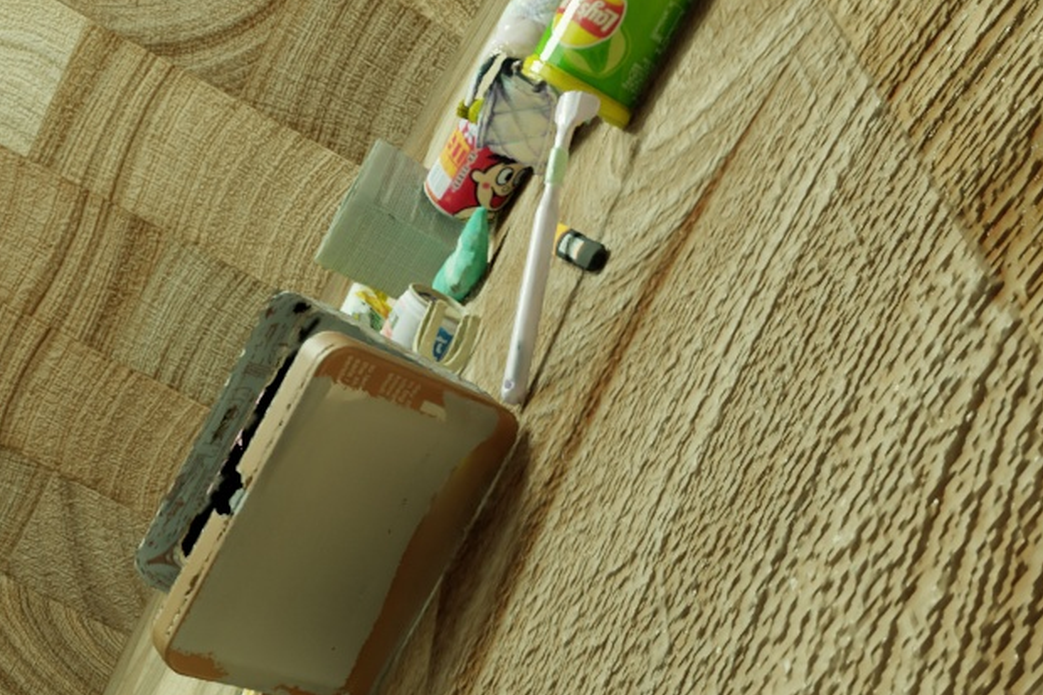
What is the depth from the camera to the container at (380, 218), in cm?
126.7
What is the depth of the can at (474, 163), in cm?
121.7
